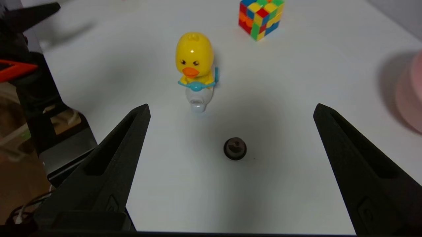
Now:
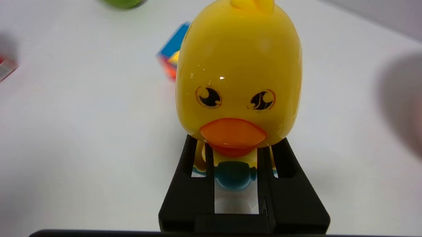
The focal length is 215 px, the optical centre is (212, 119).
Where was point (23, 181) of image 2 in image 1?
[131, 62]
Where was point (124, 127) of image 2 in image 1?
hidden
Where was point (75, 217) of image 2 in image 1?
[159, 89]
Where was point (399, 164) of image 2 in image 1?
[377, 117]
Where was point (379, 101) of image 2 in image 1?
[380, 77]
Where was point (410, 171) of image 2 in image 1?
[383, 122]
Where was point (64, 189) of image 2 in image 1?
[155, 73]
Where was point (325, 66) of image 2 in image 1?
[350, 45]
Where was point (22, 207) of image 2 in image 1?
[129, 76]
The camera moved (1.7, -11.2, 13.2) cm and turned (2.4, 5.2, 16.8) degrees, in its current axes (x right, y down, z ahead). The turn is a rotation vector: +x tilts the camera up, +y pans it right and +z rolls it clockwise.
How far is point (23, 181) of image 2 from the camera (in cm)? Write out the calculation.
Match in image 1: (131, 62)
Lens distortion: small
Without the rotation = (131, 62) rotated by (-2.4, -5.2, -16.8) degrees = (96, 99)
Disparity in y = 99 - 181 = -82 px
Pixels from centre = 99 - 119 = -20 px
Depth = (focal length * move down - pixels from centre * move ahead) / disparity = (215 * (-11.2) - (-20) * 13.2) / (-82) = (-2408 - (-264)) / (-82) = -2144 / (-82) = 26.1 cm
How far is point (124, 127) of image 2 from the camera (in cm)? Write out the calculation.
Match in image 1: hidden, so can't triangulate
Depth: about 27.4 cm
